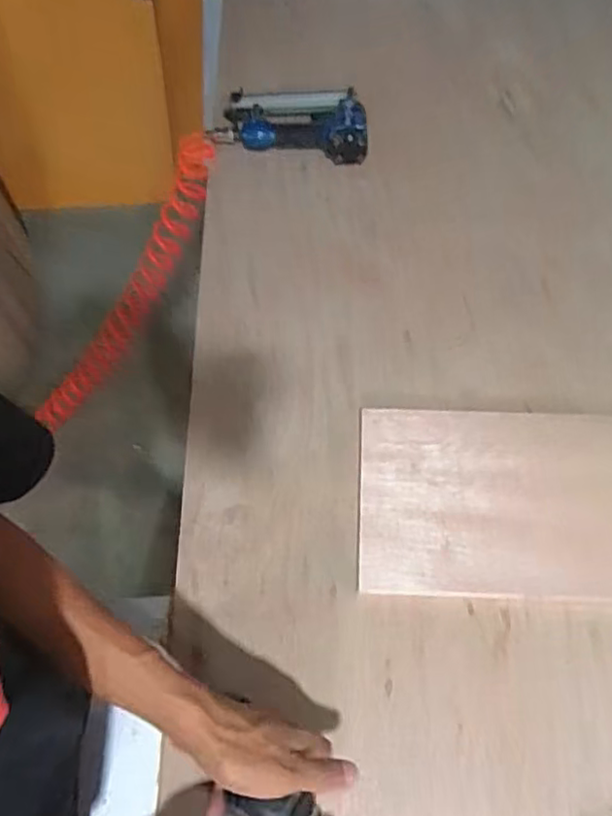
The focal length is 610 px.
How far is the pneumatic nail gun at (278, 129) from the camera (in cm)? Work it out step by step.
Edge pixels: (207, 132), (368, 132)
Real size ≈ 25.4 cm
Apparent size = 368 − 207 = 161 px
Distance from the camera = focal length × real size ÷ apparent size = 610 × 25.4 ÷ 161 = 96.2 cm
